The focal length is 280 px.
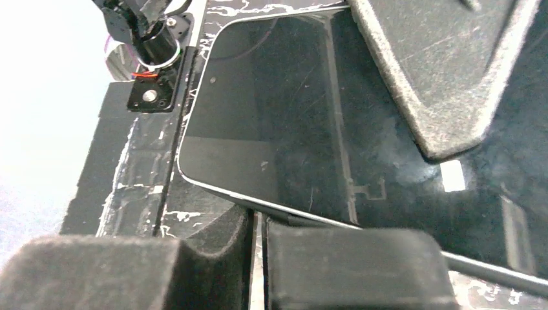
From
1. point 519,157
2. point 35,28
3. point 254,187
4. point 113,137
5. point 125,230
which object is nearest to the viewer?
point 519,157

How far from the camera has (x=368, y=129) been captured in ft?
0.259

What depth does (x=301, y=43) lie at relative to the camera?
0.314ft

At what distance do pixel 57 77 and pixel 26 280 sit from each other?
554 mm

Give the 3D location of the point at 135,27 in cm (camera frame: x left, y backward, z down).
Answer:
(17.1, -34.2, -16.1)

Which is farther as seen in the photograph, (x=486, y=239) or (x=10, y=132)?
(x=10, y=132)

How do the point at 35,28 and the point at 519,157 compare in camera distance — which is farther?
the point at 35,28

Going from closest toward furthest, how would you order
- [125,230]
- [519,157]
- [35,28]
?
[519,157]
[125,230]
[35,28]

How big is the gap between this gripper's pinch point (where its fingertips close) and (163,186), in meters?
0.242

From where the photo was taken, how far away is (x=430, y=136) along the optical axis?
0.214ft

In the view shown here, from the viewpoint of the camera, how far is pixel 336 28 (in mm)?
91

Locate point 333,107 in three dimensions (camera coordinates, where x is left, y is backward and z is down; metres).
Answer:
(-0.018, -0.086, -0.015)

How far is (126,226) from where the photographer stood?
333 millimetres

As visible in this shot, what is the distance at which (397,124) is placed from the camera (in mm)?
75

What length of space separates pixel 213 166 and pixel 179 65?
0.377m

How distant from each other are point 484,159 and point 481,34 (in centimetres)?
2.9

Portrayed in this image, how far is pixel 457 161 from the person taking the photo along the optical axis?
0.218ft

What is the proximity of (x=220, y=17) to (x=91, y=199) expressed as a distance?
345 mm

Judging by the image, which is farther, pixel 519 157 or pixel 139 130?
pixel 139 130

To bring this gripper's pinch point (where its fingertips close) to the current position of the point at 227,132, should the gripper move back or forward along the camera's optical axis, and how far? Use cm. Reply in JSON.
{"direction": "back", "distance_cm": 4.4}

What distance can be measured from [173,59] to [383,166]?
420mm

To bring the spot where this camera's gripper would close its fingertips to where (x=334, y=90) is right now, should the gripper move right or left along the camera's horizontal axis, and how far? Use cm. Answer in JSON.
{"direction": "right", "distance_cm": 2.6}

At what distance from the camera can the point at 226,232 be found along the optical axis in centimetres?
8.4

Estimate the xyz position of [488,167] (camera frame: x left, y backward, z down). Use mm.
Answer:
(-48, -63, 2)

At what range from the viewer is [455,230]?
0.064m

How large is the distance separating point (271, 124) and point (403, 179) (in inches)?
1.78

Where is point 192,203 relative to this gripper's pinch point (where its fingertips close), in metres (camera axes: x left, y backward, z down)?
(0.091, -0.188, 0.038)
